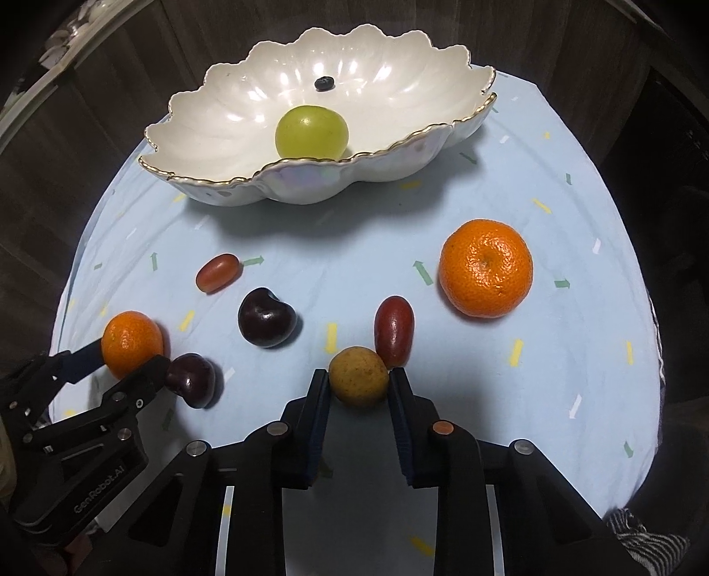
In a y-up frame laid over the photo, is the y component of the offset vector from the blueberry toward the small yellow-brown fruit at pixel column 359, row 377 positive or negative? Negative.
With y measured upward from the image's bottom edge, is the y of the small yellow-brown fruit at pixel column 359, row 377 greater than the y of the blueberry? No.
A rope from the camera is just long enough to reach the green grape at pixel column 311, row 131. Would it reach the blueberry too? No.
If I'm looking into the lens and want the mandarin at pixel column 131, row 343 moved next to the blueberry, do I move it to my right or left? Left.
Panning a tight window horizontally from the mandarin at pixel column 131, row 343 toward the green grape at pixel column 311, row 131: is that a pan to the right or left? Right.
